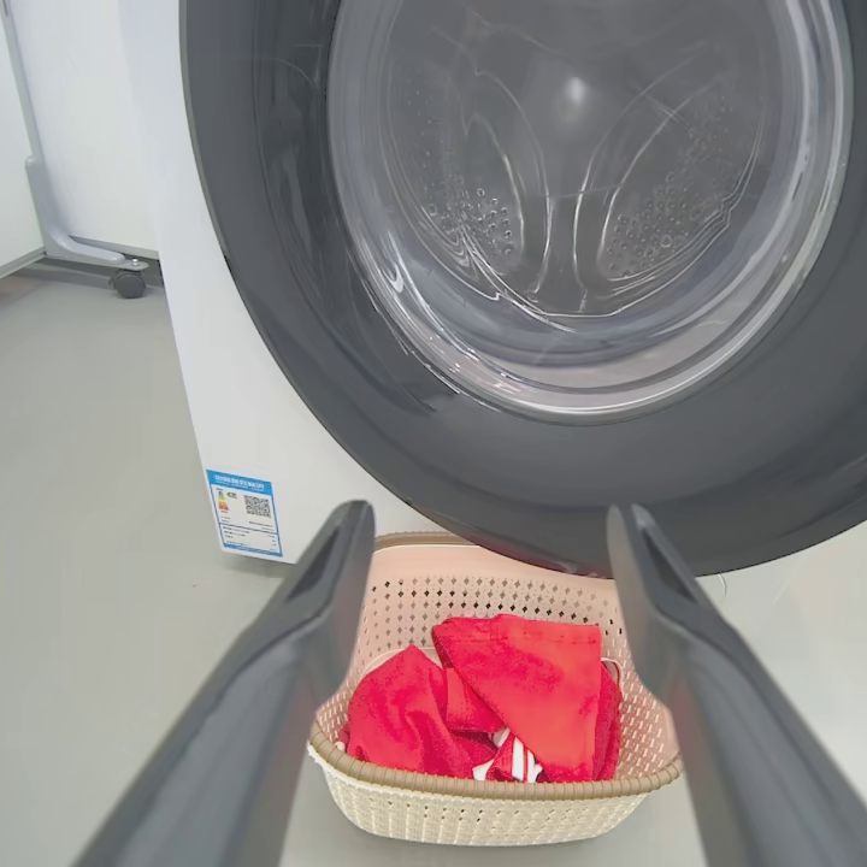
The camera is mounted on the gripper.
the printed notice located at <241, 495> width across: 6.3 cm
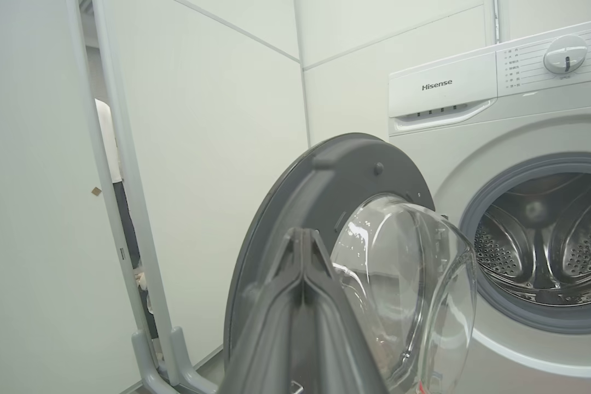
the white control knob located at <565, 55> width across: 5.6 cm
